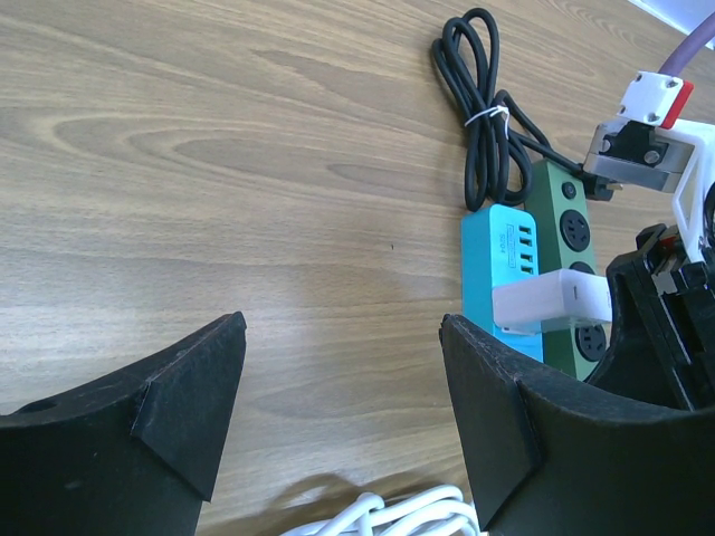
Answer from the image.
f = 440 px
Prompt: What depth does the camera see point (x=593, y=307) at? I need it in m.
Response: approximately 0.264 meters

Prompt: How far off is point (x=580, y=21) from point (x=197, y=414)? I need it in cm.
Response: approximately 57.5 centimeters

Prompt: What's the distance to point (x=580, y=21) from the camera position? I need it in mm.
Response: approximately 488 millimeters

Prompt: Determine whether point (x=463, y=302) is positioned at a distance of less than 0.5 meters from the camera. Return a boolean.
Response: true

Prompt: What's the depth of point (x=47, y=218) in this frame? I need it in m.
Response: approximately 0.209 meters

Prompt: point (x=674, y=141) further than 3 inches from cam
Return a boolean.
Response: true

